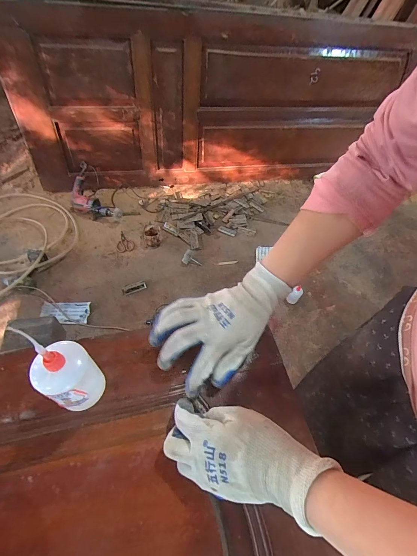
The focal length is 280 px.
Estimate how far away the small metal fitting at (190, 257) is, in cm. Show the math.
Edges: (182, 262), (201, 262)
True span ≈ 9.9 cm
Apparent span = 201 - 182 = 19 px
Distance from the camera = focal length · true span / apparent span = 280 · 9.9 / 19 = 145.9 cm
